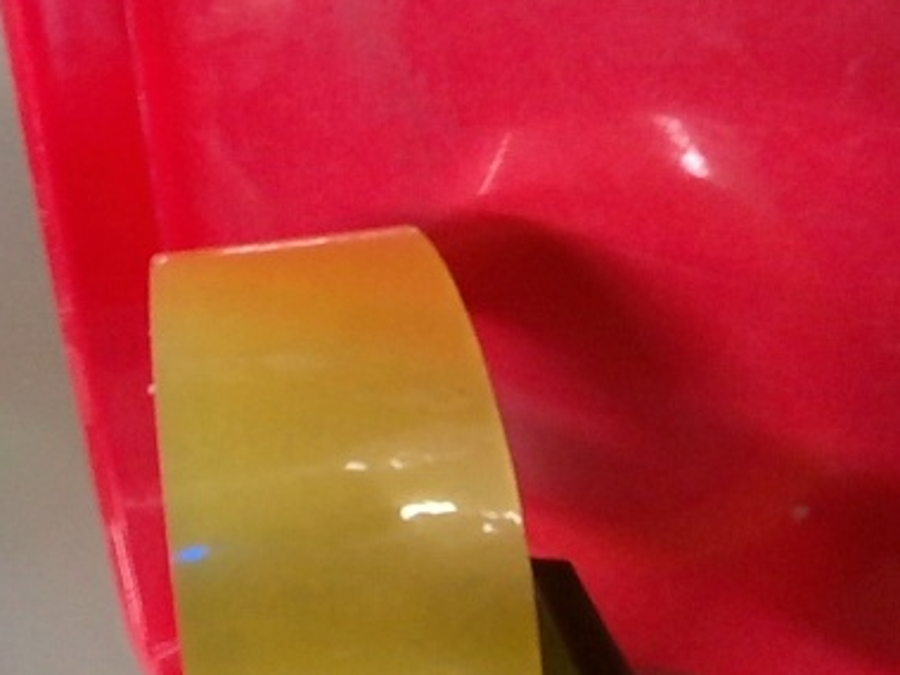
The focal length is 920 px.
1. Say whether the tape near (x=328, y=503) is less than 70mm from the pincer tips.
yep
